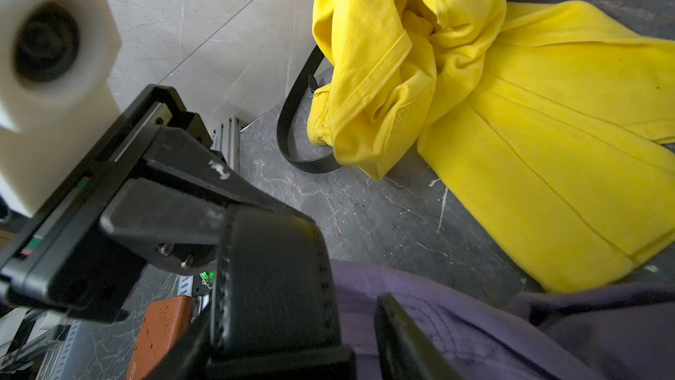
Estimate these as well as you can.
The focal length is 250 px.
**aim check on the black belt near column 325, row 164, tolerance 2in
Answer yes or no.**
No.

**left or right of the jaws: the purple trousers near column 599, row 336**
Right.

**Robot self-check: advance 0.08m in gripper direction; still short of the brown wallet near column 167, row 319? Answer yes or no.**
Yes.

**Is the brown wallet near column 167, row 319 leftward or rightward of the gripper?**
Left.

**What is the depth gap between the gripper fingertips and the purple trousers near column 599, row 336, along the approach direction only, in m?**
Around 0.041m.

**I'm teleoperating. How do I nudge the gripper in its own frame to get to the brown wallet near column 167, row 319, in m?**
Left by 0.218m, then down by 0.290m, then forward by 0.180m.

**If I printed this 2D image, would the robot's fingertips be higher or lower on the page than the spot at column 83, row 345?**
Higher.

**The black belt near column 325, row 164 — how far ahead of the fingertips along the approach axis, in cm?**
Around 28.3cm.

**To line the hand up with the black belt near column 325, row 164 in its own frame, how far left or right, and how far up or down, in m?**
Right by 0.026m, then down by 0.090m.

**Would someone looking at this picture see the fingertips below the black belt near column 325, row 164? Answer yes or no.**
Yes.

